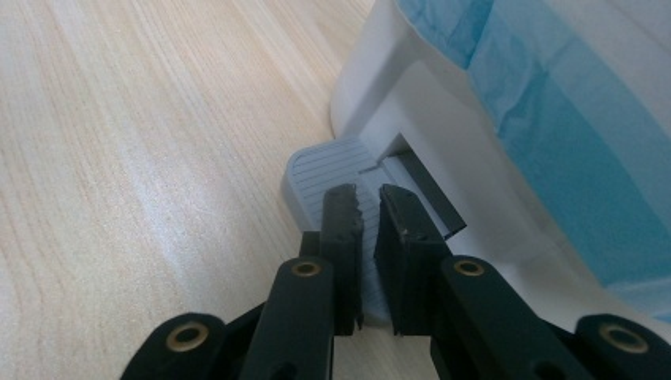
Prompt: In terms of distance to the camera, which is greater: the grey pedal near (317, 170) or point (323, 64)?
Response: point (323, 64)

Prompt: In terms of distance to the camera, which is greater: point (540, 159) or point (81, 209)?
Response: point (81, 209)

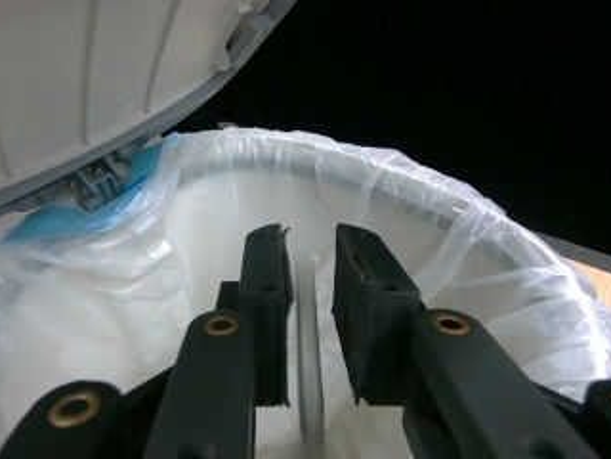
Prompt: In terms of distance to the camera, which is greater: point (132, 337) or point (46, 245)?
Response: point (132, 337)

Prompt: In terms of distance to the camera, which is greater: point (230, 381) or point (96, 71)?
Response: point (96, 71)

